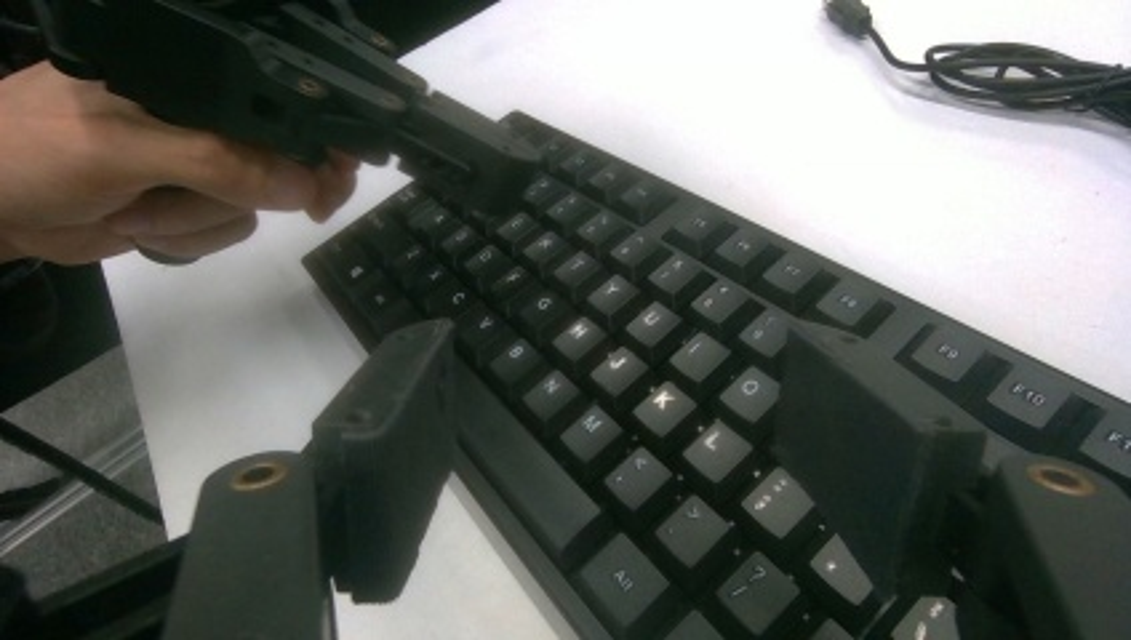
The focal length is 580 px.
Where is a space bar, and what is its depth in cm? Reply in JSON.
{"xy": [558, 513], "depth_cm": 14.9}
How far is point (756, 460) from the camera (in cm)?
14.6
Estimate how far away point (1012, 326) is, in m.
0.172
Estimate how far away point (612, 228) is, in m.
0.211
